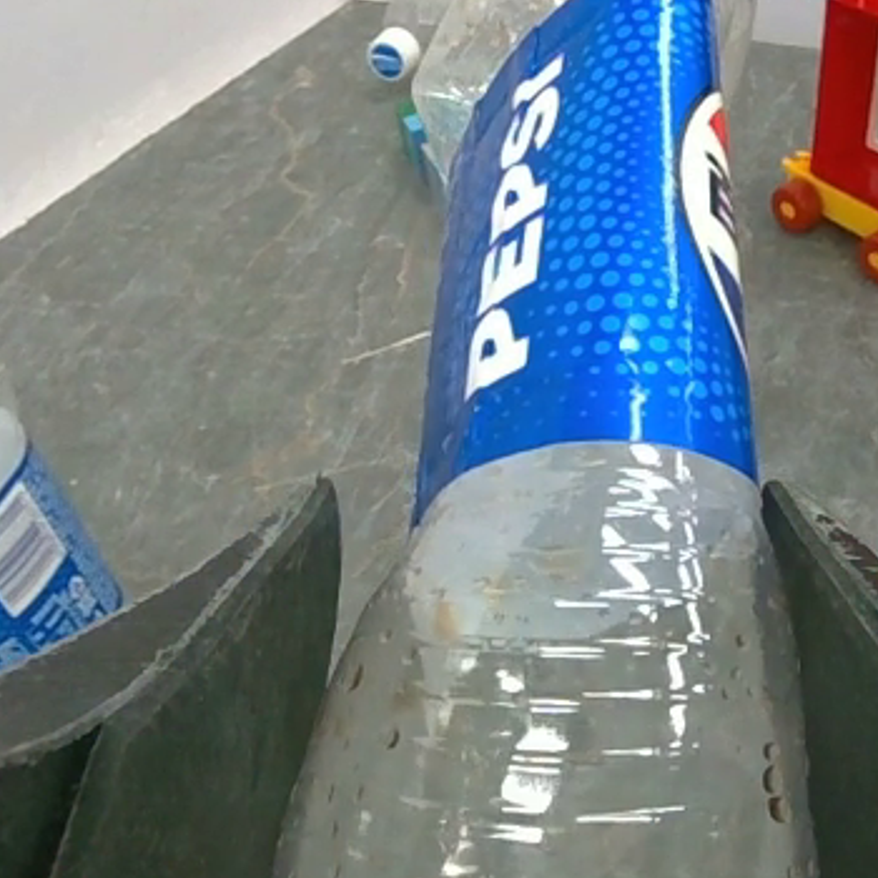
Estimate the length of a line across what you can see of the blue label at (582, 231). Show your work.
Real size ≈ 4.3 cm
Edges: (444, 244), (734, 218)
Apparent size = √((734 − 444)² + (244 − 218)²) = 291 px
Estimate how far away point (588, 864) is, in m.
0.095
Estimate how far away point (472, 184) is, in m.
0.167
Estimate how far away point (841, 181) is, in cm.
56.8
